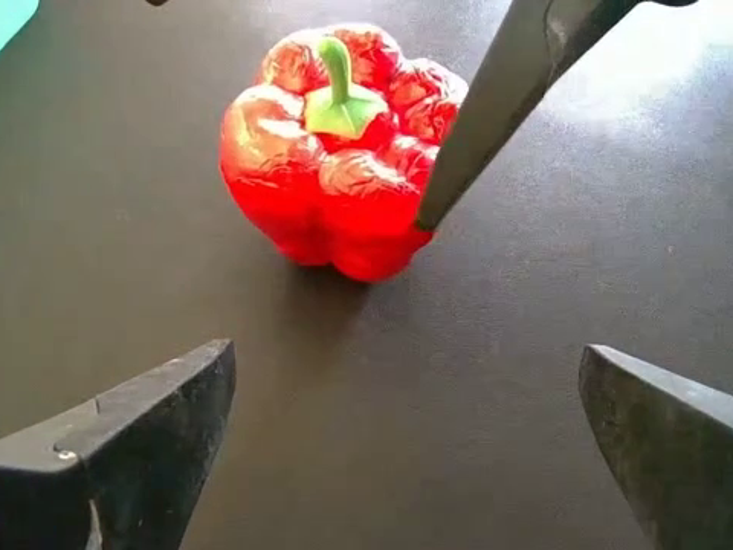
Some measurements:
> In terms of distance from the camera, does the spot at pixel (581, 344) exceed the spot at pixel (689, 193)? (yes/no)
no
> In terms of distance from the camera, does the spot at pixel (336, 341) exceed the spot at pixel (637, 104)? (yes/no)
no
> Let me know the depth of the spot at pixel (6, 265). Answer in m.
0.168
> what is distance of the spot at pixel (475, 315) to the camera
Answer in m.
0.185
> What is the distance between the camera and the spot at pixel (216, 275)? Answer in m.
0.177
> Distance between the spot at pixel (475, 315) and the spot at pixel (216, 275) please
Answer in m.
0.096
